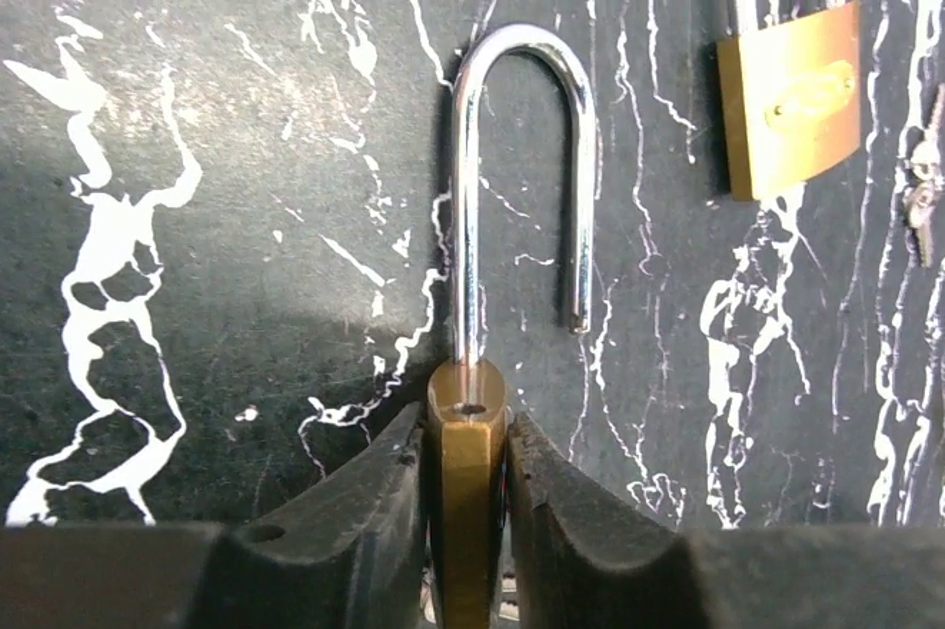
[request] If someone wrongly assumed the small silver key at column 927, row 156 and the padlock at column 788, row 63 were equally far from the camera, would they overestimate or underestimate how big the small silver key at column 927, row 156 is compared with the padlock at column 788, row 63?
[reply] underestimate
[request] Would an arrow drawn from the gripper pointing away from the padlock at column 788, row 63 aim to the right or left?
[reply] left
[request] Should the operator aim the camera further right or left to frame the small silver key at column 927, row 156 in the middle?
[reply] right
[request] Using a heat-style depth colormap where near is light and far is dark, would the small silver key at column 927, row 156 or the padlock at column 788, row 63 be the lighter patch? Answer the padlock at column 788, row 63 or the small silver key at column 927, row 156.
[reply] the padlock
